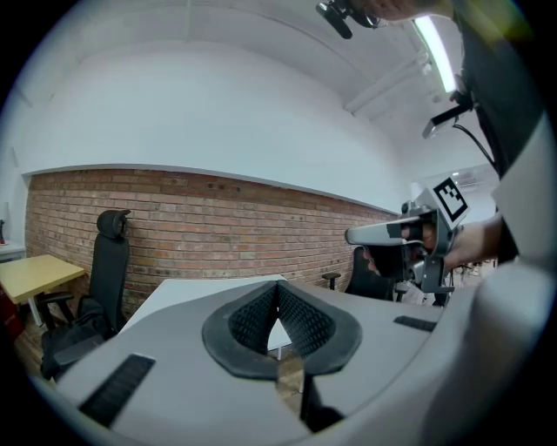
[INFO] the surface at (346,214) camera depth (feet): 4.7
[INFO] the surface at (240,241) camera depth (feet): 2.9
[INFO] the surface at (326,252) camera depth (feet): 4.1
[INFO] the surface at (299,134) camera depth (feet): 3.4
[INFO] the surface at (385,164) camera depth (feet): 6.5
